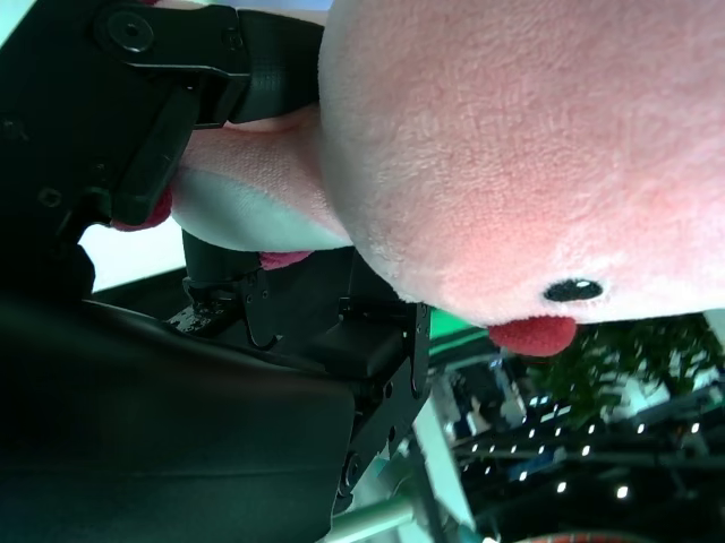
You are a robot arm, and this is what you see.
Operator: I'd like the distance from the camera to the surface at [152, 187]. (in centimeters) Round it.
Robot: 6 cm
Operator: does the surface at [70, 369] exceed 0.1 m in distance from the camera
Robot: nope
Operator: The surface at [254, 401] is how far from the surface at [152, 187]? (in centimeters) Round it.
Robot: 4 cm
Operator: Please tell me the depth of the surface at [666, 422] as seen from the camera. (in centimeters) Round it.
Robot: 263 cm
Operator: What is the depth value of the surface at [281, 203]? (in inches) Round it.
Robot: 3 in
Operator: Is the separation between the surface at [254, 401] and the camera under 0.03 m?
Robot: nope
